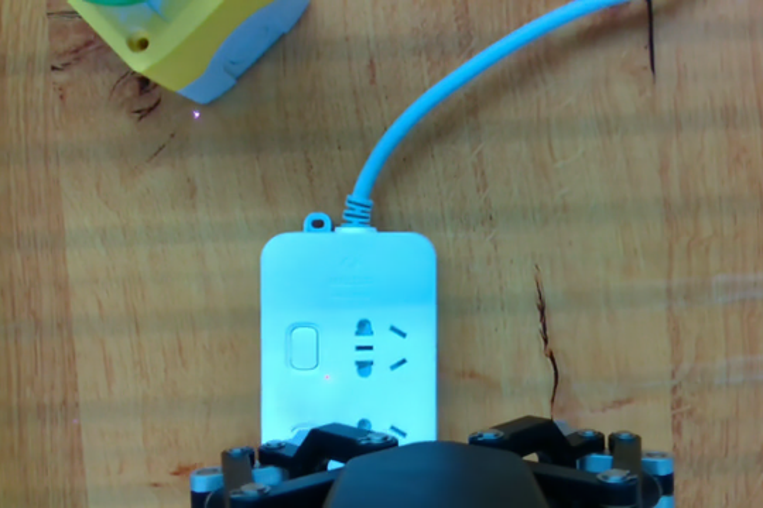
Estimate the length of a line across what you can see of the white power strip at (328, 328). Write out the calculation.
Real size ≈ 7.3 cm
Edge pixels: (262, 328), (435, 328)
Size in the image = 435 - 262 = 173 px
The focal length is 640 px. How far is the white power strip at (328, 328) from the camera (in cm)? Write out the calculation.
Distance = focal length · real size / size in the image = 640 · 7.3 / 173 = 27.0 cm
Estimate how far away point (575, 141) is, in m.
0.295
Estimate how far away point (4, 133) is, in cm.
29.2
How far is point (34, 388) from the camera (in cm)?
29.8
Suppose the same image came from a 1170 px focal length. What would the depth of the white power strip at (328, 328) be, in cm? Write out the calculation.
Distance = focal length · real size / size in the image = 1170 · 7.3 / 173 = 49.4 cm
